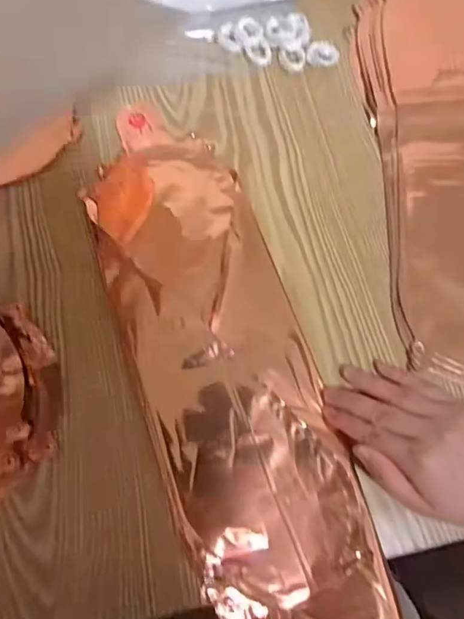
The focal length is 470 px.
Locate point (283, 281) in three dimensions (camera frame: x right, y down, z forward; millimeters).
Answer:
(41, -24, 390)

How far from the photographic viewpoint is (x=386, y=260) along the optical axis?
40.2 cm

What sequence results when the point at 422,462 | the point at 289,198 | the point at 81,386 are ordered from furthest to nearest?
1. the point at 289,198
2. the point at 81,386
3. the point at 422,462

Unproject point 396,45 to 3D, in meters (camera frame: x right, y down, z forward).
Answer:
(0.153, -0.248, 0.439)

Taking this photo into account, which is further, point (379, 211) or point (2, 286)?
point (379, 211)

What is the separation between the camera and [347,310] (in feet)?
1.288

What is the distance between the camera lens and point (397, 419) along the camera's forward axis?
0.345 meters

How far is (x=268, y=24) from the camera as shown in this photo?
0.426 m

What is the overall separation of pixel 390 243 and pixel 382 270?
1.00 inches

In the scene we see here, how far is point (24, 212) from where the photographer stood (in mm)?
390

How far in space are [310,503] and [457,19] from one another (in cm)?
44.8

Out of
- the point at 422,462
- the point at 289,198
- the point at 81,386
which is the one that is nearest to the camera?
the point at 422,462

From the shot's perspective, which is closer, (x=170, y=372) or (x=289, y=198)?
(x=170, y=372)

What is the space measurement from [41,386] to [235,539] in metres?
0.184

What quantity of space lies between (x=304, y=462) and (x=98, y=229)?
0.810ft

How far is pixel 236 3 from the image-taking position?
442mm

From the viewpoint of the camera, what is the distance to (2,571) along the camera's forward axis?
338mm

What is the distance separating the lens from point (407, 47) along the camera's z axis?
43.8cm

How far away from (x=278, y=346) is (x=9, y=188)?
265 mm

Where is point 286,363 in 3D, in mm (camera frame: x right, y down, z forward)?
(42, 42, 378)

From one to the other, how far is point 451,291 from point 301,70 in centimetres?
24.0

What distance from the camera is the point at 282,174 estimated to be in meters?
0.414

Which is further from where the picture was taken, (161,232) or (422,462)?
(161,232)
